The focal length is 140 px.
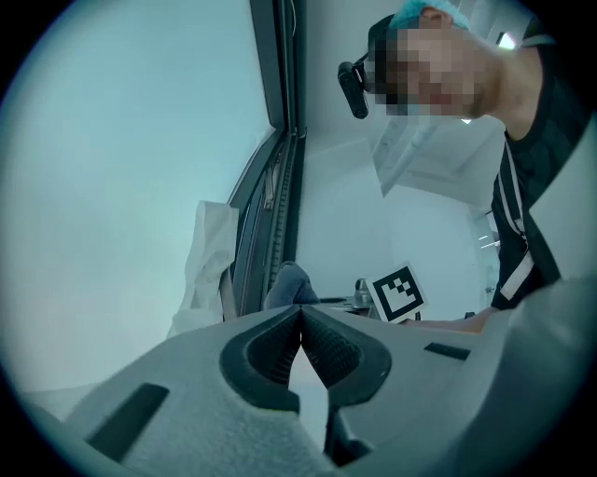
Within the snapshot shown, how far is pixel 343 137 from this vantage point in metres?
0.493

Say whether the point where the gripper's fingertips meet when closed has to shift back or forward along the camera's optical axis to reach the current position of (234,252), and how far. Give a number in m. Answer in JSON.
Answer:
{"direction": "forward", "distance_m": 0.158}

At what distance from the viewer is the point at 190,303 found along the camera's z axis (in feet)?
0.652

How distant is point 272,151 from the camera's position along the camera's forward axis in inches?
14.93

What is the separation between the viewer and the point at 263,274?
0.950 feet

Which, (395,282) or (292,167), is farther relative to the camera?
(292,167)

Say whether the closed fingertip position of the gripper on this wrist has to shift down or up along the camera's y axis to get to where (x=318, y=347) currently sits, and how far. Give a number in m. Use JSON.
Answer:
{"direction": "down", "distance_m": 0.024}

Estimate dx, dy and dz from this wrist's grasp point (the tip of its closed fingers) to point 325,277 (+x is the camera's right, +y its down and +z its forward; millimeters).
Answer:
(57, 46, 213)

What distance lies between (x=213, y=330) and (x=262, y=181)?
1.178ft

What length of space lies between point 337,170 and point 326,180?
63 mm

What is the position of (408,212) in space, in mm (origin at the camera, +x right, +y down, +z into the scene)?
(1140, -234, 1222)

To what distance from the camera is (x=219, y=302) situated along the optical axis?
0.246m

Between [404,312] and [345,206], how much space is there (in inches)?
12.28

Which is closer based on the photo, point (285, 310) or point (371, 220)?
point (285, 310)

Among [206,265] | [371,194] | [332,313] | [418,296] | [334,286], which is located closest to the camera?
[332,313]

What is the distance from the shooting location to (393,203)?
49.45 inches

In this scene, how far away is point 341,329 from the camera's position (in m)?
0.068

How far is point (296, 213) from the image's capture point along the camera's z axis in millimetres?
370

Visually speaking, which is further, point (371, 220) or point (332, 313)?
point (371, 220)

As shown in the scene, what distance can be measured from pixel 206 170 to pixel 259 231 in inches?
6.90

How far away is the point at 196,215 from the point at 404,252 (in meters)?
1.436

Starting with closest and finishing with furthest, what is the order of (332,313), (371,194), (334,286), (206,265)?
1. (332,313)
2. (206,265)
3. (334,286)
4. (371,194)

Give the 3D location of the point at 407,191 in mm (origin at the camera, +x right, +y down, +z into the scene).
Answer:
(1236, -498, 1312)

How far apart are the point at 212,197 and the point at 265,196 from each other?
0.431 ft

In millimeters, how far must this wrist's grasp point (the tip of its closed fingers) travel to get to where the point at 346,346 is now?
54

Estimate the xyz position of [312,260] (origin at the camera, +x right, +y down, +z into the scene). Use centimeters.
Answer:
(3.5, 6.1, 33.9)

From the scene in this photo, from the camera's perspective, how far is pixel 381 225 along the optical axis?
0.361 meters
